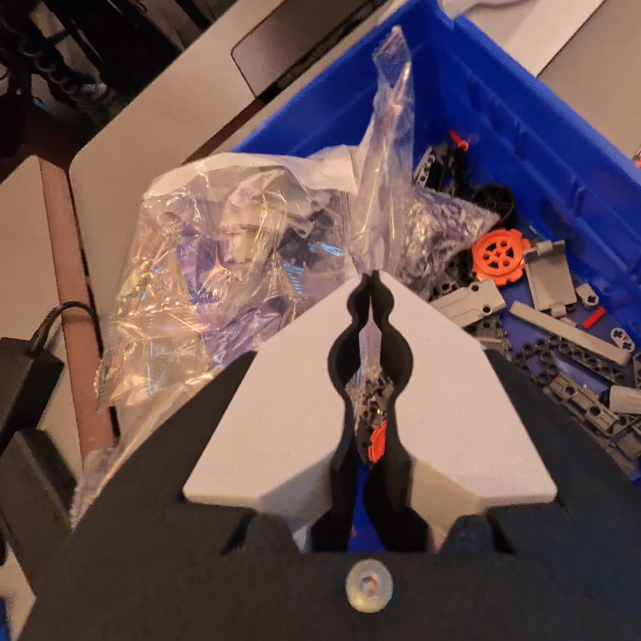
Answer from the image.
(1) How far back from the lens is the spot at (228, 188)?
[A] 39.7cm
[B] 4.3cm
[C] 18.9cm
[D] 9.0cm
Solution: C
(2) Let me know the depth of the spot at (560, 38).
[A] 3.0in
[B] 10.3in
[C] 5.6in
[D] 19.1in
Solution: B
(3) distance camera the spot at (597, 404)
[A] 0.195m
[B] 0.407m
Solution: A
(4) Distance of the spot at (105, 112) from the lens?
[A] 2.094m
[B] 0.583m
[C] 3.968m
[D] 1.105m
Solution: A
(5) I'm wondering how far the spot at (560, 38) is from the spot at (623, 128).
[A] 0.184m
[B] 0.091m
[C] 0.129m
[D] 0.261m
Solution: B
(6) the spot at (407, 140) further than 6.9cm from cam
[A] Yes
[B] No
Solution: A
